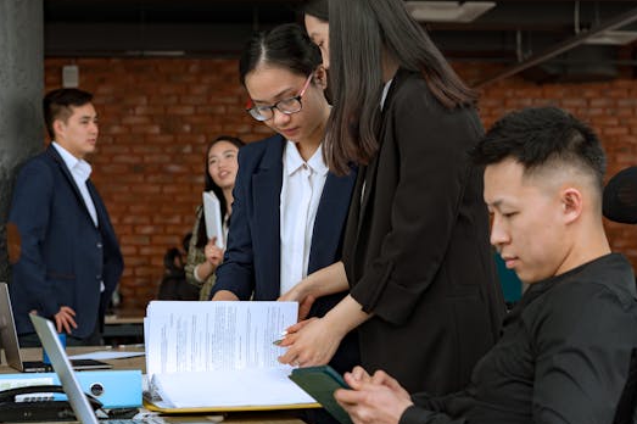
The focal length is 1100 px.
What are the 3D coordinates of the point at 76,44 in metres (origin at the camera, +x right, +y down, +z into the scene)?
(-2.15, -1.48, 9.71)

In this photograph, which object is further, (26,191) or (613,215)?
(26,191)

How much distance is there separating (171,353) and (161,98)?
8627 mm

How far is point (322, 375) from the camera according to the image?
1.77 meters

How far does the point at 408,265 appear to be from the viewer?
203 cm

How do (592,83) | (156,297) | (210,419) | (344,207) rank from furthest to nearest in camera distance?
(592,83), (156,297), (344,207), (210,419)

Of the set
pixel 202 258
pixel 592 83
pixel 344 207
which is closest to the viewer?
pixel 344 207

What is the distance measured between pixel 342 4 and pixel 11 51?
253 centimetres

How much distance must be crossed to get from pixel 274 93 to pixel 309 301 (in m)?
0.50

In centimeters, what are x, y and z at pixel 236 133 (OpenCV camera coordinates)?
(-79, -76, 1060)

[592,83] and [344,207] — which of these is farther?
[592,83]

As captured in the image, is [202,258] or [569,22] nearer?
[202,258]

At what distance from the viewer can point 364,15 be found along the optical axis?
212 cm

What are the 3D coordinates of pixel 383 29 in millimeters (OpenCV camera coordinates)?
(125, -354, 2141)

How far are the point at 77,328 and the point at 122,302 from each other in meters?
6.06

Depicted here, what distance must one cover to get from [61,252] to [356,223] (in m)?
2.38

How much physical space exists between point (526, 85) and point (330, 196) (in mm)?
9074

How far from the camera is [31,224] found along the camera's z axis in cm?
418

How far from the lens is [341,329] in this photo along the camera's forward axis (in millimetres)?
2068

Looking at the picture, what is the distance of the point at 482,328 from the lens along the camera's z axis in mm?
2103

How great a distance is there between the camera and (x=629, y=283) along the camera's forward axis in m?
1.67

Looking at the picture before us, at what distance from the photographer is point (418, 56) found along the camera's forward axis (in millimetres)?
2127

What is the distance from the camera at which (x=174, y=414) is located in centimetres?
197
